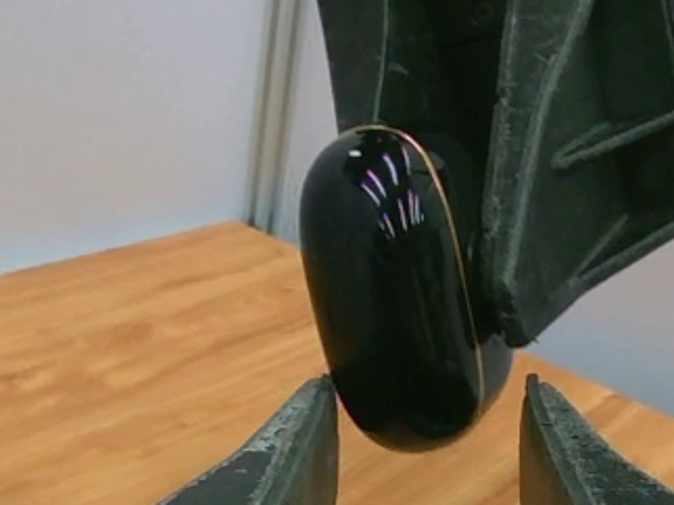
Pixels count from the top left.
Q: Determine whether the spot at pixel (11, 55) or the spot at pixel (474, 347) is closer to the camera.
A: That's the spot at pixel (474, 347).
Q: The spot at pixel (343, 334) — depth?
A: It's roughly 137 mm from the lens.
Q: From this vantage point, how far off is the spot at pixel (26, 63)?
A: Roughly 752 mm from the viewpoint.
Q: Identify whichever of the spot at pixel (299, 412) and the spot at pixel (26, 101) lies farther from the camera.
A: My answer is the spot at pixel (26, 101).
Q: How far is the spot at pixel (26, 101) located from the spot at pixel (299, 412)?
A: Best guess: 695 mm.
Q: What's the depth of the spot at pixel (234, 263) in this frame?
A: I'd say 867 mm.
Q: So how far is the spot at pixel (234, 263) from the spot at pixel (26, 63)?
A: Roughly 247 mm in a straight line.
